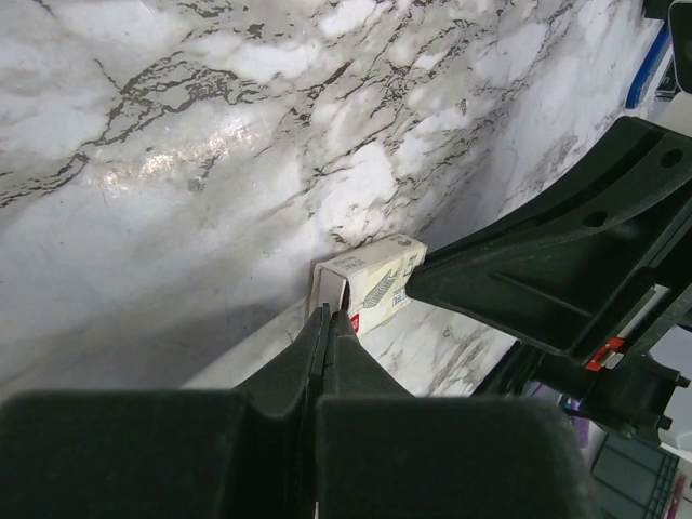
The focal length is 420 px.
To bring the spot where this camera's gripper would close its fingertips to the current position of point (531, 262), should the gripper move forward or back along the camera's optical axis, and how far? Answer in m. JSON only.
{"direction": "forward", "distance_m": 0.033}

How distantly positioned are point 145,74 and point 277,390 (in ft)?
0.242

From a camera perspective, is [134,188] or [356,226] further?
[356,226]

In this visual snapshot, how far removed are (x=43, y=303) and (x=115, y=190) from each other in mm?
30

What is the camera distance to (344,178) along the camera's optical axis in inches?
6.05

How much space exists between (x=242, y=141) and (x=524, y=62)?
0.182 metres

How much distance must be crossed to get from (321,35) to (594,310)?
0.155m

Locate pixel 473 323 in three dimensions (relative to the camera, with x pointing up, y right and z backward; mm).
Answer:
(-45, 94, -322)

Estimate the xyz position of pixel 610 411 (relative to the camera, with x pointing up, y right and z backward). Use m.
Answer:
(-0.156, 0.278, -0.445)

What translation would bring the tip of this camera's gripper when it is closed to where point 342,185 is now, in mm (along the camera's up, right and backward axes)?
(47, 4, -5)

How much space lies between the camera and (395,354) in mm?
239

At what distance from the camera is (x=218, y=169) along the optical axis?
0.115 metres

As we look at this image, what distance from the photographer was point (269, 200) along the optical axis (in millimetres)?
132

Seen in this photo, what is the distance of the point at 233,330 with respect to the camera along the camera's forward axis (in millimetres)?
140

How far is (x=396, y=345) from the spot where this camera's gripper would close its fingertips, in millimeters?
97

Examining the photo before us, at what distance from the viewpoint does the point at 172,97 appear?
0.323 ft

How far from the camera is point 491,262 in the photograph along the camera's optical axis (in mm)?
182

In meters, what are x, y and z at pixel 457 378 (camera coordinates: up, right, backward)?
(-0.093, 0.089, -0.344)

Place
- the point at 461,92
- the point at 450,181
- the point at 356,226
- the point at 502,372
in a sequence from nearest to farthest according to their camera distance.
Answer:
the point at 356,226, the point at 461,92, the point at 450,181, the point at 502,372

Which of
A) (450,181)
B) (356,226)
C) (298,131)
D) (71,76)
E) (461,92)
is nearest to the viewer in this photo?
(71,76)

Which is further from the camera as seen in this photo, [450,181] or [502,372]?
[502,372]

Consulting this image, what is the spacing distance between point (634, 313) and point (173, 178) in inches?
7.13

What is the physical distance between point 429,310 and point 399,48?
0.493ft

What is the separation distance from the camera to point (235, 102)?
0.111 metres

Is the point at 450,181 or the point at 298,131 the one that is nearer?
the point at 298,131

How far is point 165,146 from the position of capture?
0.101 metres

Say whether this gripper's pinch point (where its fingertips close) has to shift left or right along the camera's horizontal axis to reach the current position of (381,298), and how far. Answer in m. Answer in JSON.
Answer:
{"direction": "right", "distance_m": 0.020}
